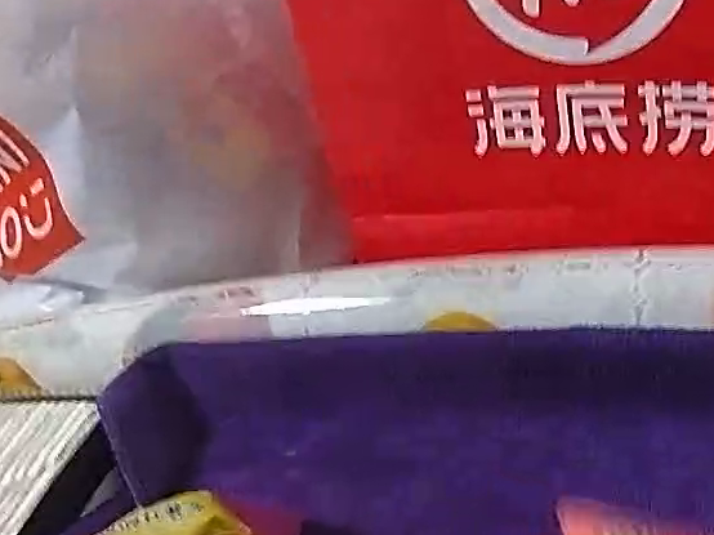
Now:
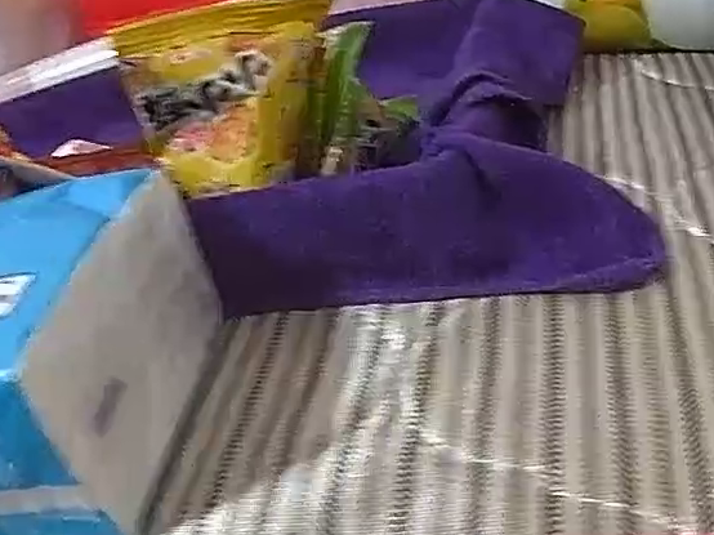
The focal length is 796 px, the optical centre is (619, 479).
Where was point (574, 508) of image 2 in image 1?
out of view
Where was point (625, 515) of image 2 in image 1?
out of view
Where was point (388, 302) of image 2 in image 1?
out of view
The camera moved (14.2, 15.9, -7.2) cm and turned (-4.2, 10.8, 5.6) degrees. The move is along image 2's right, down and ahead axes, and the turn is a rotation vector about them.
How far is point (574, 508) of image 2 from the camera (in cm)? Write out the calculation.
In image 1: out of view, so can't triangulate
Estimated depth ≈ 16.5 cm
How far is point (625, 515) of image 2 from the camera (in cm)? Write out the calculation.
In image 1: out of view, so can't triangulate
Estimated depth ≈ 16.4 cm
